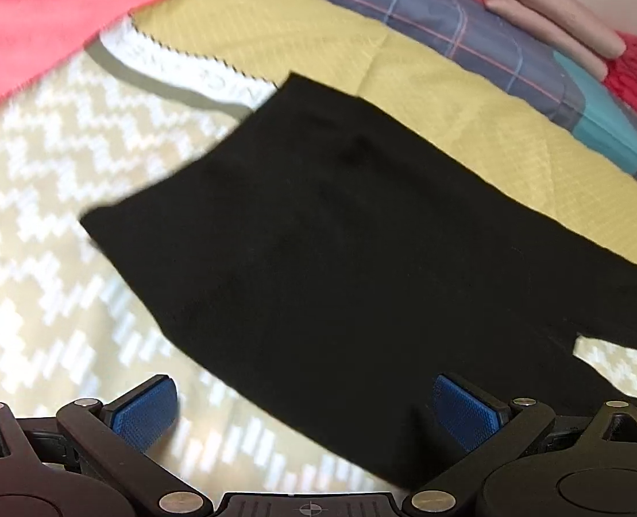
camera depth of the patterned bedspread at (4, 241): 17.2 cm
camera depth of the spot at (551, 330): 28.0 cm
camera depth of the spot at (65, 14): 30.1 cm
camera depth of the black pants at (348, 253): 24.9 cm
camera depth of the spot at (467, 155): 40.1 cm
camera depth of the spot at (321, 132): 31.6 cm
